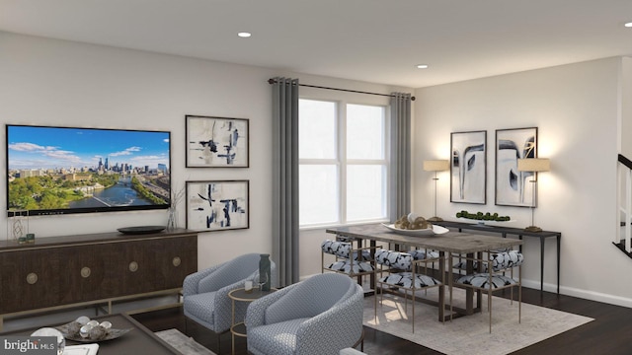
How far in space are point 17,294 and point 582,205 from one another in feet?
19.2

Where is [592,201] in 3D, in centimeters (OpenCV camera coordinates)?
(314, 27, 579)

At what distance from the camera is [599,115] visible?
5719mm

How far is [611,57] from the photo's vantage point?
5598mm

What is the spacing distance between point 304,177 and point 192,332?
9.14 feet

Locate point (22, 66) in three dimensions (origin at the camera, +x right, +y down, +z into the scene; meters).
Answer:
(-2.70, -1.02, 4.70)

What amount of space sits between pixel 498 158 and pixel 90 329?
5.40 metres

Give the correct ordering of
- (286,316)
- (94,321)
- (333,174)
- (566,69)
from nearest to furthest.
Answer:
(94,321)
(286,316)
(566,69)
(333,174)

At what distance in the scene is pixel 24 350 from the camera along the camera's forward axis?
1940 mm

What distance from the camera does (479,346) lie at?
432 centimetres

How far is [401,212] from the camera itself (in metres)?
7.66

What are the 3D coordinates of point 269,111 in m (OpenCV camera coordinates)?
(-0.58, -0.81, 6.32)

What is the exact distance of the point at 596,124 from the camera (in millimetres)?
5746

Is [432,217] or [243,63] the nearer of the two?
[243,63]

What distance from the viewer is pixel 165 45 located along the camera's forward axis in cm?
513

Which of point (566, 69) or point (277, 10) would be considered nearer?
point (277, 10)

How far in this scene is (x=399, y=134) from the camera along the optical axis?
7.59 m

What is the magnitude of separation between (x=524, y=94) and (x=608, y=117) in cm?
107

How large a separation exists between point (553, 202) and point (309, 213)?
305 cm

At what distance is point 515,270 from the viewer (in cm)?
662

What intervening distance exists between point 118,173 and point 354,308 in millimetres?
3030

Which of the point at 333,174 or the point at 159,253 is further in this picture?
the point at 333,174

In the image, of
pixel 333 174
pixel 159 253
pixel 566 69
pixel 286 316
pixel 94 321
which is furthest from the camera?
pixel 333 174
